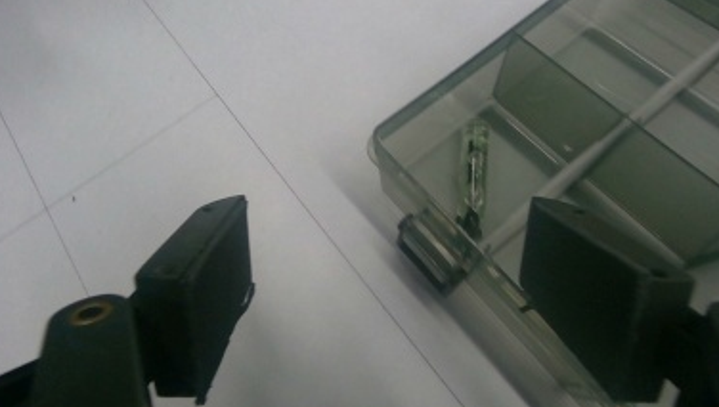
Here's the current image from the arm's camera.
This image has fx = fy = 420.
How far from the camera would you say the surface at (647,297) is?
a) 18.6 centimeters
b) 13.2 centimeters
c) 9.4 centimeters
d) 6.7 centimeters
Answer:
d)
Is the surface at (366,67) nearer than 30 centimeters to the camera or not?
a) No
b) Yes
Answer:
b)
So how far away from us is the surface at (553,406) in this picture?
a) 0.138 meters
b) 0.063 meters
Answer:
a)
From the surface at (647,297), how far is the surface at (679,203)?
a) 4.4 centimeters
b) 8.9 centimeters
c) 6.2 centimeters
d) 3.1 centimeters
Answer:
b)
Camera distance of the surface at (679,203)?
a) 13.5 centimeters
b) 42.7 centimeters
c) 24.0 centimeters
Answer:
a)
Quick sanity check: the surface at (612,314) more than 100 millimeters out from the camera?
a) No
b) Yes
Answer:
a)
